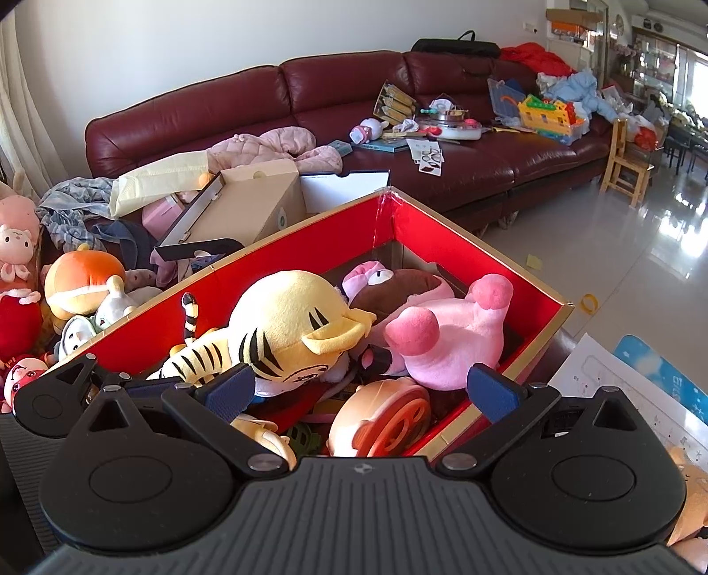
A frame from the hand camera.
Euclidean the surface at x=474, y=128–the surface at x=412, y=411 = 151 centimetres.
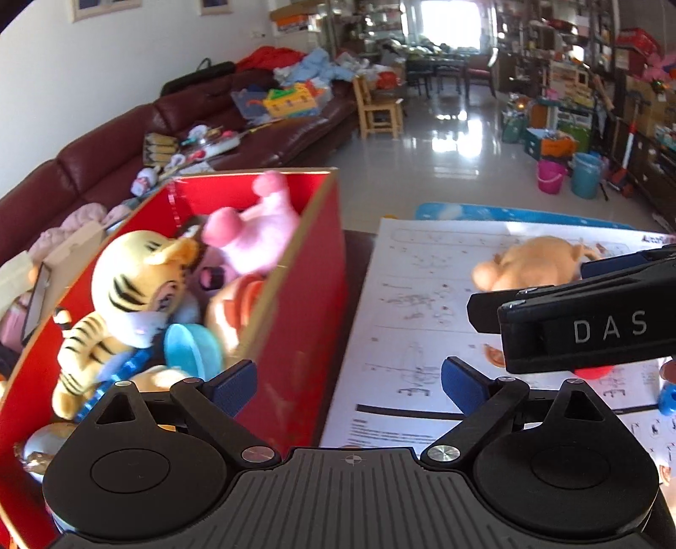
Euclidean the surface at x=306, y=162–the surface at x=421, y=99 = 311 centimetres.
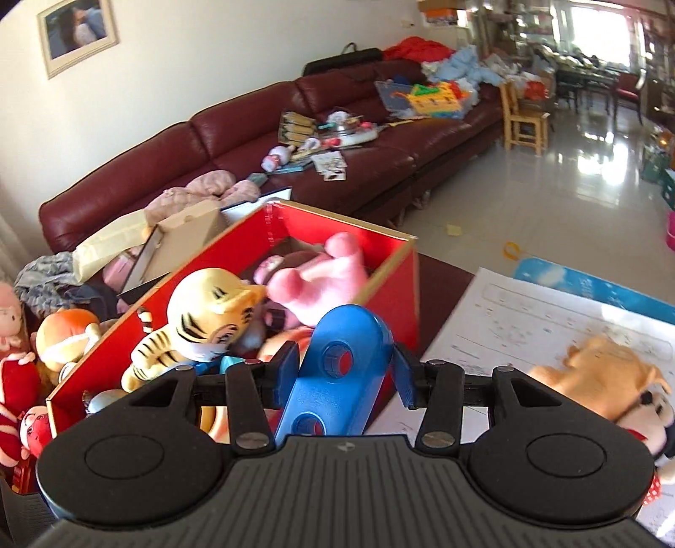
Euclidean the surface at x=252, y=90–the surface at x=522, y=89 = 223 centimetres.
